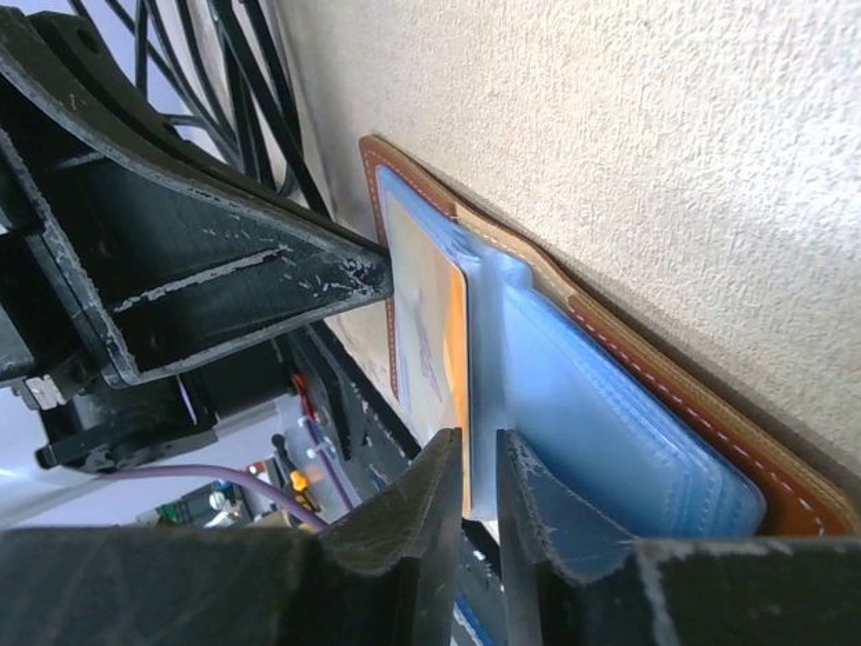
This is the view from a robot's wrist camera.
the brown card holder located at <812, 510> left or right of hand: right
